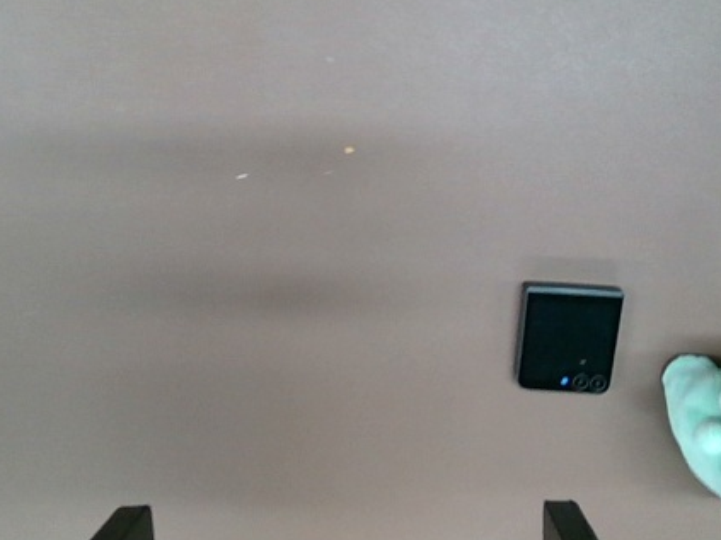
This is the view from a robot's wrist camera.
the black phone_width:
0.07 meters.
